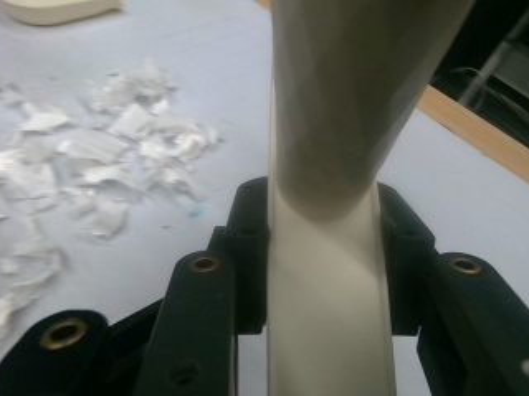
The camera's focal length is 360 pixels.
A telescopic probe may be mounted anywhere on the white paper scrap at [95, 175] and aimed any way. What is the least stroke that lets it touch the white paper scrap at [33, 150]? 2.5 cm
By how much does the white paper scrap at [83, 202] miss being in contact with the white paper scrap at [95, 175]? 0.8 cm
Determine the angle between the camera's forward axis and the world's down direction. 38°
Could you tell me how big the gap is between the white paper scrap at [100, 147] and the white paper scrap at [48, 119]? 1.7 cm
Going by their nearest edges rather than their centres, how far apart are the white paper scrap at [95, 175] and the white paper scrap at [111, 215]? 1.4 cm
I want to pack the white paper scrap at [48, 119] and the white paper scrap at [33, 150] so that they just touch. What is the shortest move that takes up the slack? 1.1 cm
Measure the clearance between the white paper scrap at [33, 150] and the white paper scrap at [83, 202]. 3.0 cm
